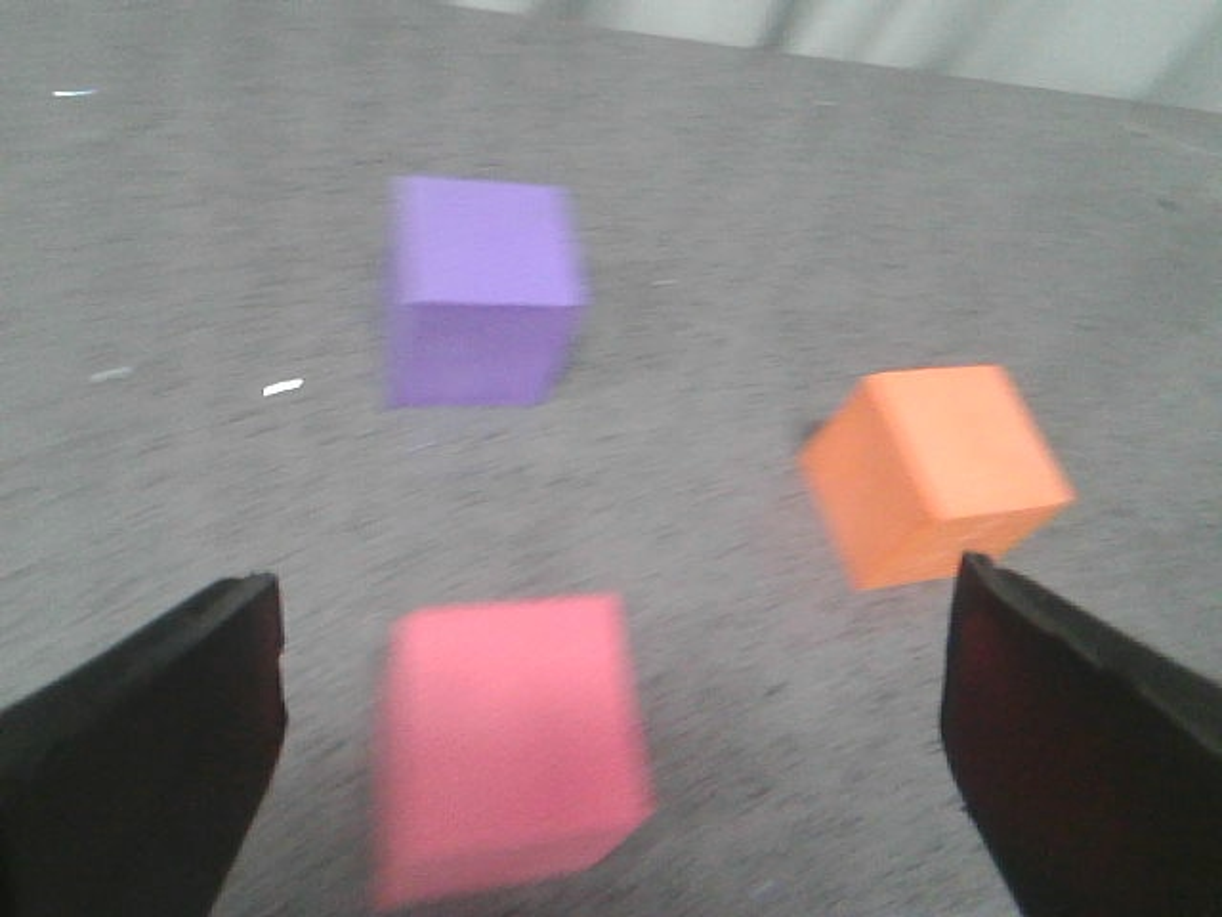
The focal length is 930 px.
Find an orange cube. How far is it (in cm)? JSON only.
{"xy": [930, 469], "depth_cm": 33.0}
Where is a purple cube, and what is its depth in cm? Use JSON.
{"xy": [485, 287], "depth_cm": 32.3}
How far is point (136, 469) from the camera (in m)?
0.315
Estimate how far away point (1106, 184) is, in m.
0.593
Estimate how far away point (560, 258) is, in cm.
34.0
